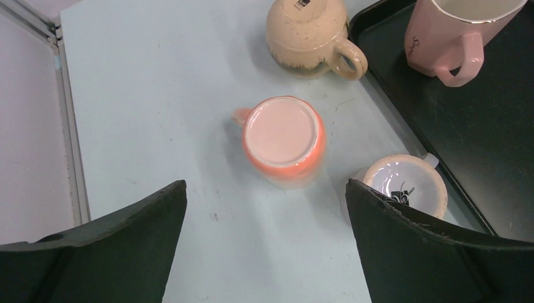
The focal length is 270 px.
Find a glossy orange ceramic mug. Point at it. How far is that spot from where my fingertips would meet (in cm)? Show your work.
Where the fingertips would meet: pixel (266, 186), depth ≈ 14.9 cm
Glossy orange ceramic mug: pixel (284, 137), depth ≈ 25.8 cm
Ahead = object depth − fingertip depth = 25.8 − 14.9 = 10.9 cm
Right of the fingertips ≈ 1.6 cm
Down from the fingertips ≈ -3.3 cm
Straight-line distance = √(ahead² + right² + down²) = √(10.9² + 1.6² + (-3.3)²) = 11.5 cm
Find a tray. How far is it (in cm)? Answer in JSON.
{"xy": [470, 121], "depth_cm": 31.4}
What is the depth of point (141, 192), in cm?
36.9
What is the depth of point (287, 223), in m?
0.322
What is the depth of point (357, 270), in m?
0.295
